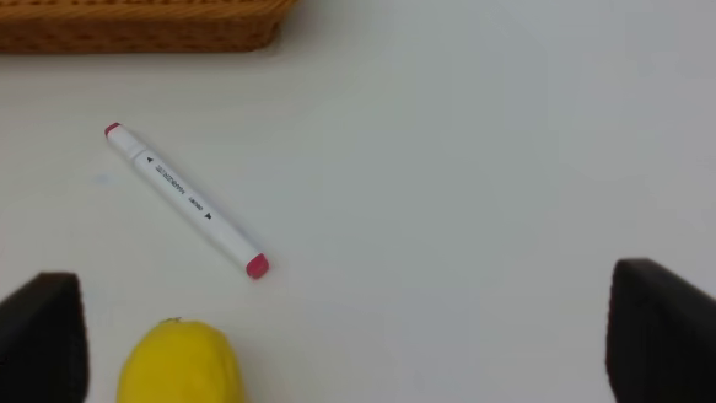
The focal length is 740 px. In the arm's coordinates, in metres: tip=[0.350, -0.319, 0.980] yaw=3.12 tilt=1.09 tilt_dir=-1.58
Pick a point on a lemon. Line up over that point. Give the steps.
Lemon: at (182, 365)
Where the gripper would land: below the picture
Offset right in the picture: about -0.075 m
Offset up in the picture: about 0.076 m
Picture right, in the arm's axes = (cos(yaw), sin(yaw)) = (cos(3.12), sin(3.12)) = (-1.000, 0.022)
Picture up, in the arm's axes = (-sin(yaw), cos(yaw)) = (-0.022, -1.000)
Move = offset right * picture right + offset up * picture up = -0.075 * (-1.000, 0.022) + 0.076 * (-0.022, -1.000) = (0.073, -0.078) m
New position = tip + move = (0.350, -0.319) + (0.073, -0.078) = (0.423, -0.397) m
Length of the move = sqrt(0.073^2 + (-0.078)^2) = 0.107 m
Lined up before moving (within 0.02 m)? 0.107 >= 0.02, so no
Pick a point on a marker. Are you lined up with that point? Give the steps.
Marker: at (144, 159)
Where the gripper would land: below the picture
Offset right in the picture: about -0.122 m
Offset up in the picture: about 0.220 m
Picture right, in the arm's axes = (cos(yaw), sin(yaw)) = (cos(3.12), sin(3.12)) = (-1.000, 0.022)
Picture up, in the arm's axes = (-sin(yaw), cos(yaw)) = (-0.022, -1.000)
Move = offset right * picture right + offset up * picture up = -0.122 * (-1.000, 0.022) + 0.220 * (-0.022, -1.000) = (0.117, -0.223) m
New position = tip + move = (0.350, -0.319) + (0.117, -0.223) = (0.467, -0.542) m
Length of the move = sqrt(0.117^2 + (-0.223)^2) = 0.252 m
Lined up (within 0.02 m)? 0.252 >= 0.02, so no
